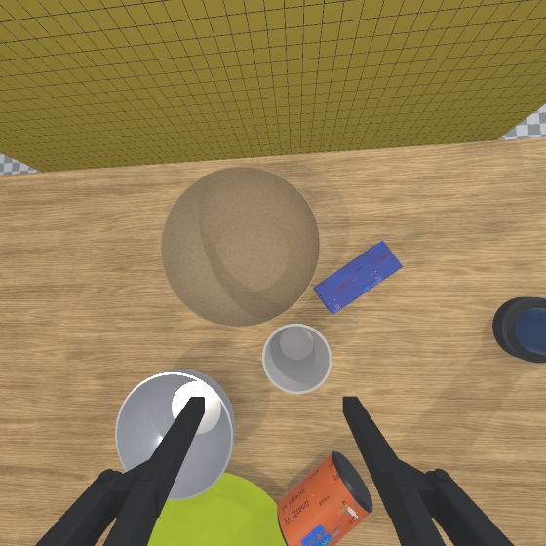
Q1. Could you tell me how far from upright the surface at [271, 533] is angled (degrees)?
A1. about 72°

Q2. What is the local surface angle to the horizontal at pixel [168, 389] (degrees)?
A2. about 51°

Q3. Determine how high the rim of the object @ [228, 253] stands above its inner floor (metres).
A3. about 0.089 meters

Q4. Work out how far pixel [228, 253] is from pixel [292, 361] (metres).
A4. about 0.194 meters

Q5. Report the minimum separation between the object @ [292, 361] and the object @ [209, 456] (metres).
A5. about 0.071 meters

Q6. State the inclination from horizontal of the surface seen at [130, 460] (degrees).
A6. about 83°

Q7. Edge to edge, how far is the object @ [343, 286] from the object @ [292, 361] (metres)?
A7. about 0.034 meters

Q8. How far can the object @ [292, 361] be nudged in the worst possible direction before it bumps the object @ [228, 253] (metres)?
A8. about 0.012 meters

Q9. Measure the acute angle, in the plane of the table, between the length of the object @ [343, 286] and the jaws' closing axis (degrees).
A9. about 35°

